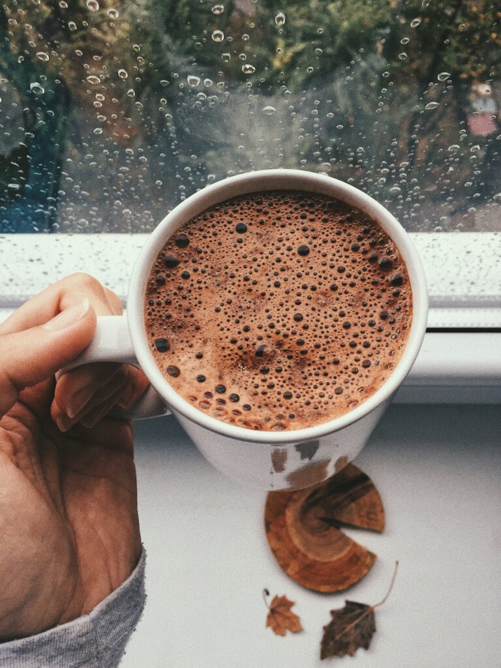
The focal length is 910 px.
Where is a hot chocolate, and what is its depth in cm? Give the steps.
Pixel: (278, 309)
Opposite edges: (146, 325), (411, 295)
Size in pixels = sqrt((411 - 146)^2 + (325 - 295)^2) = 267 px
Physical size ≈ 8.0 cm
Depth = focal length * physical size / size in pixels = 910 * 8.0 / 267 = 27.3 cm
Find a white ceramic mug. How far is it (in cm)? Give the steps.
Pixel: (240, 441)
Opposite edges: (245, 174), (272, 487)
Size in pixels = sqrt((272 - 245)^2 + (487 - 174)^2) = 314 px
Physical size ≈ 9.1 cm
Depth = focal length * physical size / size in pixels = 910 * 9.1 / 314 = 26.4 cm
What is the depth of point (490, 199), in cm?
37.5
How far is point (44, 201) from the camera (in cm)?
37.9
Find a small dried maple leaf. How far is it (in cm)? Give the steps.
Pixel: (351, 627)
Opposite edges: (322, 658), (397, 561)
Size in pixels = sqrt((397 - 322)^2 + (658 - 561)^2) = 123 px
Physical size ≈ 5.3 cm
Depth = focal length * physical size / size in pixels = 910 * 5.3 / 123 = 39.2 cm
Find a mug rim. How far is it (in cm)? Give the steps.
Pixel: (269, 185)
Opposite edges: (127, 313), (423, 276)
Size in pixels = sqrt((423 - 127)^2 + (313 - 276)^2) = 298 px
Physical size ≈ 8.8 cm
Depth = focal length * physical size / size in pixels = 910 * 8.8 / 298 = 26.9 cm
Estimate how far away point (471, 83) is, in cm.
35.3
